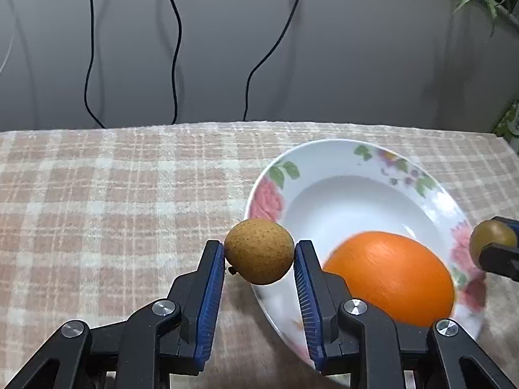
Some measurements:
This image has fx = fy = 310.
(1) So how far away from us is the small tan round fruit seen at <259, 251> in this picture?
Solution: 11.3 cm
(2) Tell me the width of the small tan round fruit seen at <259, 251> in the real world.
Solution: 2.8 cm
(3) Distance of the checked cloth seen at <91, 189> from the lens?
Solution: 19.0 cm
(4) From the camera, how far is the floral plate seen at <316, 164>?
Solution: 21.6 cm
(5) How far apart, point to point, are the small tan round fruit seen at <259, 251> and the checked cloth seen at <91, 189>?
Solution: 14.1 cm
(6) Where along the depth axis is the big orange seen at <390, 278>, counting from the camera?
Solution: 12.2 cm
